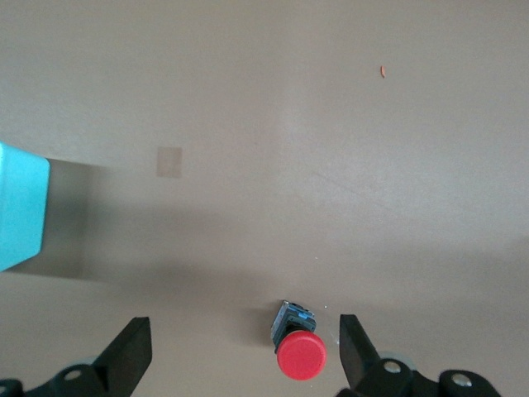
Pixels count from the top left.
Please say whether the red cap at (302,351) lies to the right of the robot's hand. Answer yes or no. yes
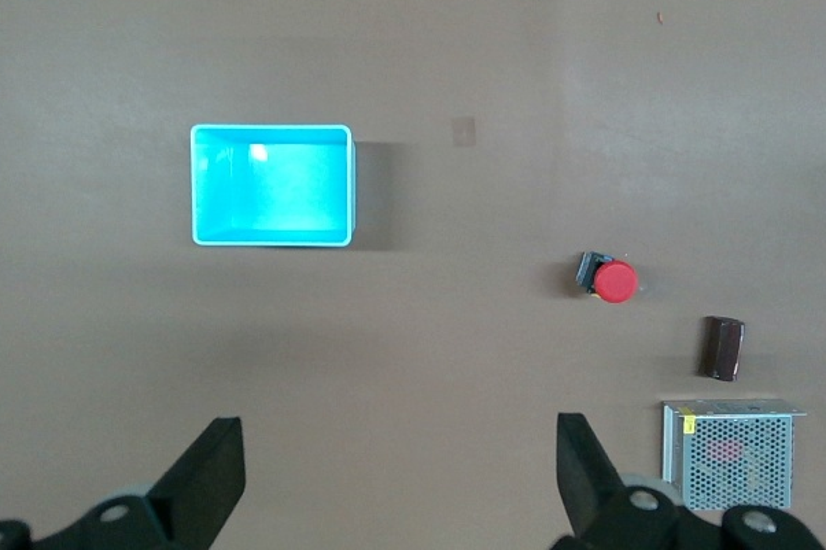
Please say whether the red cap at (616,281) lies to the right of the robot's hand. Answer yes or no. yes
